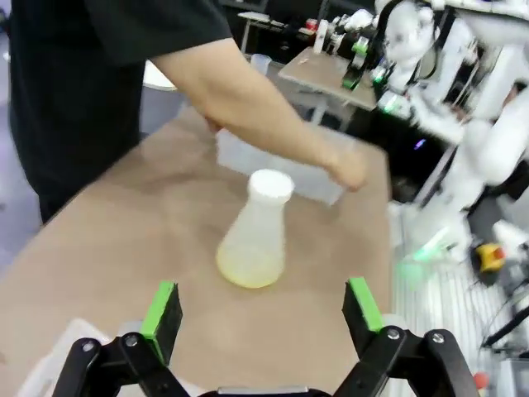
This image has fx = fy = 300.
Input: Am I right that the cap at [273, 185] is wider than 7 centimeters? True or false?
Output: False
Input: Estimate the distance from the camera to the flask at [250, 254]. Reply in plain English.
Output: Seen from the camera, the flask at [250, 254] lies at a depth of 39.4 centimeters.
Input: What's the depth to the cap at [273, 185]? Reply in plain English.
Output: The picture puts the cap at [273, 185] at a depth of 35.1 centimeters.
